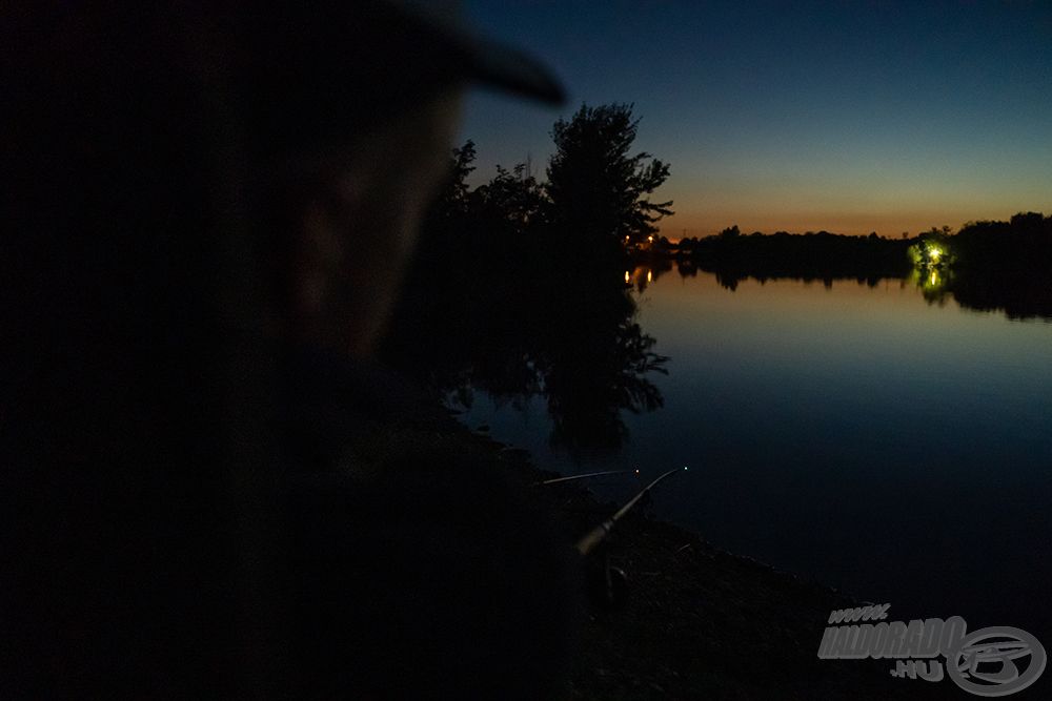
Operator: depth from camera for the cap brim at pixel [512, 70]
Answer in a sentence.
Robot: From the lens, the cap brim at pixel [512, 70] is about 41.8 centimetres away.
